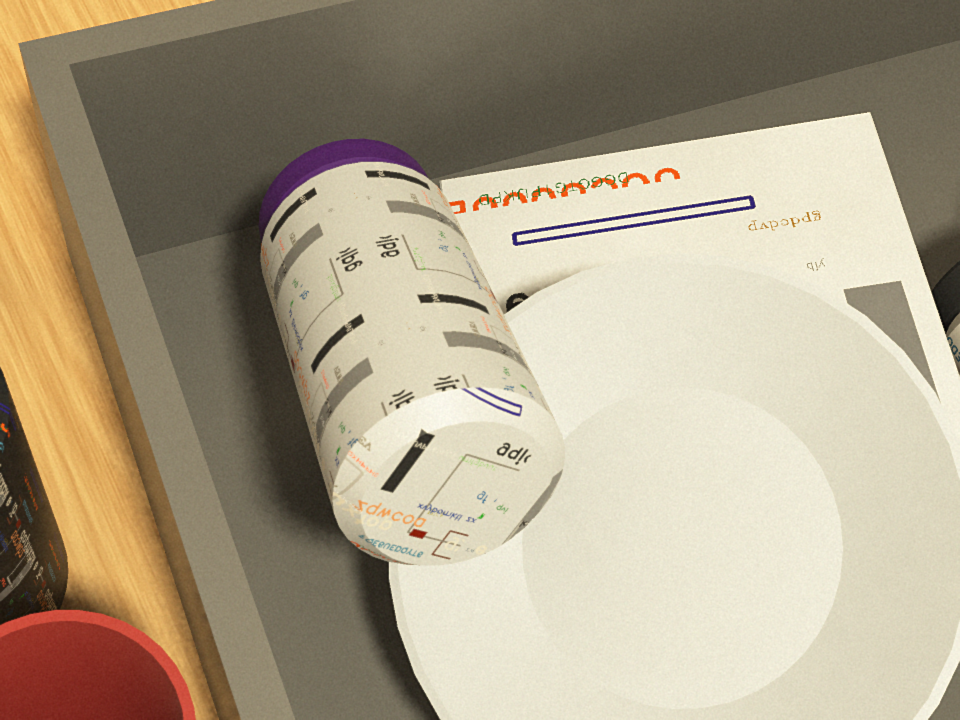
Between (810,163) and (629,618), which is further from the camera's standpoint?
(810,163)

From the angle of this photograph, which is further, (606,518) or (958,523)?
(606,518)

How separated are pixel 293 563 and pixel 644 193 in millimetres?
184

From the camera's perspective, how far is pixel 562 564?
1.489 ft

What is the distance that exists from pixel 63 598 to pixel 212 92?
0.582 ft

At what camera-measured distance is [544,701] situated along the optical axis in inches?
17.31

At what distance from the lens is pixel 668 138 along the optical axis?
62.1cm

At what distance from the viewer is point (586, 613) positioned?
448 mm

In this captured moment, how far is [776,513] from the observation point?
1.444 feet

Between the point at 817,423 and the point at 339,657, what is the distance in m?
0.179

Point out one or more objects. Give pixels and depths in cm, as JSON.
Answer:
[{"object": "jar", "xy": [403, 359], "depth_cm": 37.5}]

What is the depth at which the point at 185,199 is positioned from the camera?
1.783 ft

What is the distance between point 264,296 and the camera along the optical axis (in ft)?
1.842

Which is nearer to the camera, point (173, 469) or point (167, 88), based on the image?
point (173, 469)

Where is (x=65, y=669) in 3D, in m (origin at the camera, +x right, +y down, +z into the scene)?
(-0.115, 0.086, 0.406)

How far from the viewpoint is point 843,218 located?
1.702 ft

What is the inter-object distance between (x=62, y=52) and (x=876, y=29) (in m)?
0.349

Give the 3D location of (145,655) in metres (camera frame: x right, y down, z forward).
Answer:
(-0.087, 0.077, 0.383)
